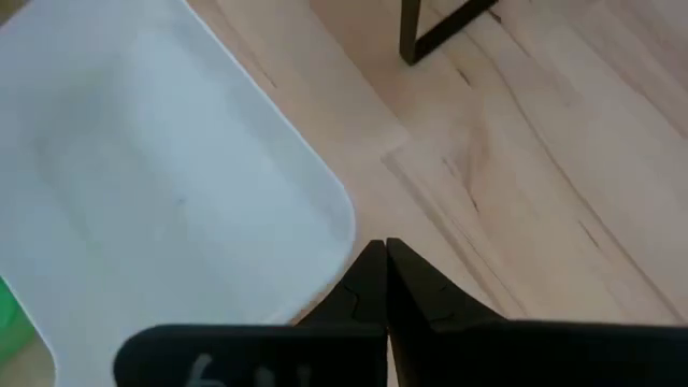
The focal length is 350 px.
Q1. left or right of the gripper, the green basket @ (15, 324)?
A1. left

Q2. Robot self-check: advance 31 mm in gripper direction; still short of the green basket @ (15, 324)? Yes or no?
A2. yes

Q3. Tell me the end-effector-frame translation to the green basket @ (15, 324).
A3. 203 mm left, then 84 mm down, then 66 mm forward

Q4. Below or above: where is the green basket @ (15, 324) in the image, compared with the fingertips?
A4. below

